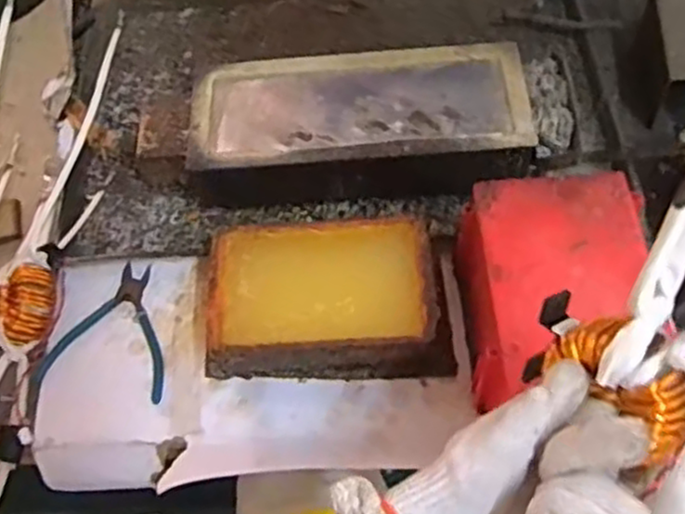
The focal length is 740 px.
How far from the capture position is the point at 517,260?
2.011 feet

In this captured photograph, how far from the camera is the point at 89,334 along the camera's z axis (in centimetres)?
72.8

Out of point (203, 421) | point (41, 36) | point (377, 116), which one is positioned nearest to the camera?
point (203, 421)

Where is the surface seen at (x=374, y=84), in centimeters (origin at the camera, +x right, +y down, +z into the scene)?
(3.3, -17.8, 76.1)

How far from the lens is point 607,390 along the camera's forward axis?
1.295 ft

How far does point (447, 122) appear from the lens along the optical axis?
0.733 meters

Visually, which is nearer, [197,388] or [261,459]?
[261,459]

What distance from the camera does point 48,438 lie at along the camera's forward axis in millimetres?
685

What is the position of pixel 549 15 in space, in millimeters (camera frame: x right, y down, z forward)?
(251, -294, 895)

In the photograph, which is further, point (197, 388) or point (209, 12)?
point (209, 12)

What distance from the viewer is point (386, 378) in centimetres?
69.0

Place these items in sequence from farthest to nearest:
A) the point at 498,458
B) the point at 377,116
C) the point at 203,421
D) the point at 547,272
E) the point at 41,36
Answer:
the point at 41,36 → the point at 377,116 → the point at 203,421 → the point at 547,272 → the point at 498,458

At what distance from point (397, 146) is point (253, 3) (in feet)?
1.261

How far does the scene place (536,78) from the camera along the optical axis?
0.751m

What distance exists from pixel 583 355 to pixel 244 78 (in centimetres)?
51.4

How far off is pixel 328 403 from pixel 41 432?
10.55 inches

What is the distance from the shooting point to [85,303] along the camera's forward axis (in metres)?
0.749

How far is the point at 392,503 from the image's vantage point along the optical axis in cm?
41.8

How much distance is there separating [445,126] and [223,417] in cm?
35.5

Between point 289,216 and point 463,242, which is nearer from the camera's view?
point 463,242

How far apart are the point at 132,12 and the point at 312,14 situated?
243 mm

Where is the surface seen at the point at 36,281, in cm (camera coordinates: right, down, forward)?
(-30.2, 2.4, 72.5)

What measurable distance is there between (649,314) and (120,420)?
49.7 cm
